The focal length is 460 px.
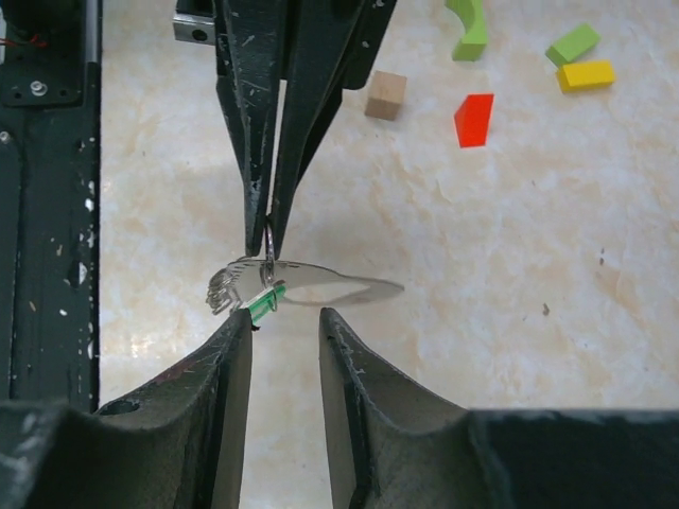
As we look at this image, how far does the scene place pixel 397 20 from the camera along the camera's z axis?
479mm

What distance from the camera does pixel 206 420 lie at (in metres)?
0.071

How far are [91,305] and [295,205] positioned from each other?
19.3 cm

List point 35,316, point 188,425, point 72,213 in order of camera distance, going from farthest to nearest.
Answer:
point 72,213 → point 35,316 → point 188,425

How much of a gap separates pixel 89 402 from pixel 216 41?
304 mm

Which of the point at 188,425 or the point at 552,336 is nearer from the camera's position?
the point at 188,425

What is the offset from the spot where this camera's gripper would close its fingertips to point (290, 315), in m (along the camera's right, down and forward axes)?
(-0.025, 0.030, 0.237)

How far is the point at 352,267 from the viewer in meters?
0.403

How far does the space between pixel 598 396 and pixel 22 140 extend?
54.9 centimetres

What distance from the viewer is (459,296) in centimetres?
41.0

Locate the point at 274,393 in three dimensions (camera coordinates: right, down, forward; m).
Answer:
(-0.053, 0.113, 0.367)

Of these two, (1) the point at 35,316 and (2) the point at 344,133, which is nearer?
(1) the point at 35,316

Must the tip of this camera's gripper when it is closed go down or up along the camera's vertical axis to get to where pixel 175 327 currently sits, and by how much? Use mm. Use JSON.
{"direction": "down", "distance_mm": 39}

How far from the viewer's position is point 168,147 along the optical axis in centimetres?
40.8

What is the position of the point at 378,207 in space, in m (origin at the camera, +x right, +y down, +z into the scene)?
(0.034, -0.043, 0.421)

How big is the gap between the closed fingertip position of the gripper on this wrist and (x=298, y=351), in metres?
0.238

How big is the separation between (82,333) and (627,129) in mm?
544

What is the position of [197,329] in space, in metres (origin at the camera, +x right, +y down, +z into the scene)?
(-0.118, 0.062, 0.371)

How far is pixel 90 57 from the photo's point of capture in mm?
419

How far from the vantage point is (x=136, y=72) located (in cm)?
42.4

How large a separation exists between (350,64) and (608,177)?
38.2 cm

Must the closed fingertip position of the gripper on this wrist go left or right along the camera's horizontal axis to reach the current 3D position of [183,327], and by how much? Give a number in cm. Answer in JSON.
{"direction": "left", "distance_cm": 11.2}

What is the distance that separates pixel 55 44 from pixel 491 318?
473 mm

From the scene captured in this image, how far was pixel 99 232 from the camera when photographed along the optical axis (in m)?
0.380

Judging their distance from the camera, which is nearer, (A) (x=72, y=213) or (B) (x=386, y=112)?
(A) (x=72, y=213)

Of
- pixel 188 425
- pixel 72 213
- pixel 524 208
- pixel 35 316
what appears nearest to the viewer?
pixel 188 425

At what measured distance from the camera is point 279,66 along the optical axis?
0.131m
